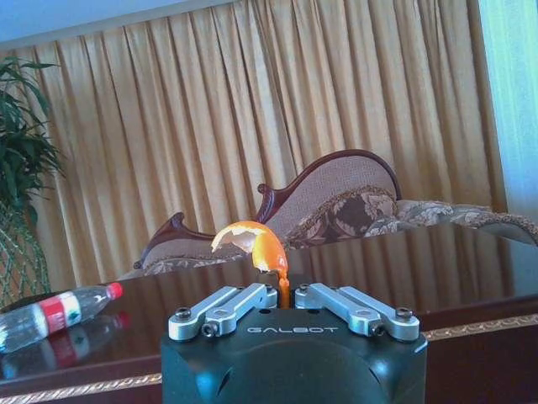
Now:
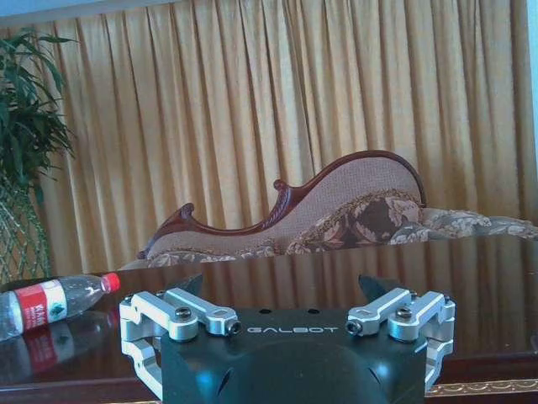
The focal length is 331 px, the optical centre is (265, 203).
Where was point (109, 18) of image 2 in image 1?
[88, 40]
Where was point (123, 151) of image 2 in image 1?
[111, 166]
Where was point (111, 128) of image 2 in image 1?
[98, 145]
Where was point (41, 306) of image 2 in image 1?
[60, 313]
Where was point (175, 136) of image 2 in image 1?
[160, 149]
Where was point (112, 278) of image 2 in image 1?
[115, 286]
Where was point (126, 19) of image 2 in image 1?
[104, 40]
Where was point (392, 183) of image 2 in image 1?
[367, 180]
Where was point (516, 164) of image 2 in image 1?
[484, 152]
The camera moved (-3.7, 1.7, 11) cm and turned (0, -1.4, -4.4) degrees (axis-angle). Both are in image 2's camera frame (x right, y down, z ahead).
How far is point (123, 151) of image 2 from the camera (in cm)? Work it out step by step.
Same point in image 1: (111, 166)
Lens distortion: small
With the camera's turn undone = (111, 166) rotated by (0, 1.4, 4.4) degrees = (124, 155)
Disparity in y = 155 - 151 = 4 px, too small to triangulate
Depth by eye ~ 250.7 cm
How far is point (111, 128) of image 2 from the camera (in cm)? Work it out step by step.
Same point in image 1: (98, 145)
Lens distortion: small
With the camera's turn undone = (98, 145) rotated by (0, 1.4, 4.4) degrees = (113, 133)
Disparity in y = 133 - 128 = 5 px, too small to triangulate
Depth by eye ~ 249.8 cm
